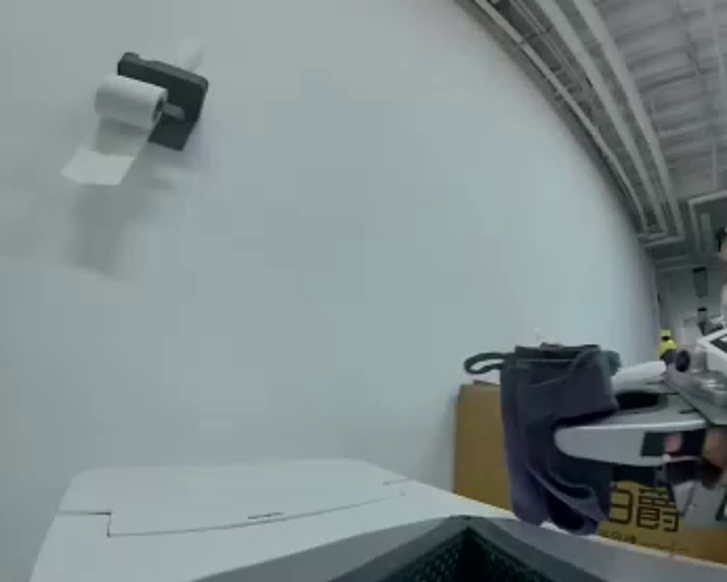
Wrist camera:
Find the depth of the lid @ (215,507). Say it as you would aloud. twenty-six centimetres
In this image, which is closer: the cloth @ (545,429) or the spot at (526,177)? the cloth @ (545,429)
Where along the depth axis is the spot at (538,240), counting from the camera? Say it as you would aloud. one hundred nineteen centimetres
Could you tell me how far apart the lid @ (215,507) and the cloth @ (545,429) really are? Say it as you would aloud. thirty centimetres
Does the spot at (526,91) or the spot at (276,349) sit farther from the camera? the spot at (526,91)
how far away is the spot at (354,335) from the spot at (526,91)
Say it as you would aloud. one hundred sixty-six centimetres
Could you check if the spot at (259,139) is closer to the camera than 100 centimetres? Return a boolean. true
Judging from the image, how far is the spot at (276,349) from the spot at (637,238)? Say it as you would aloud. three hundred thirty-seven centimetres
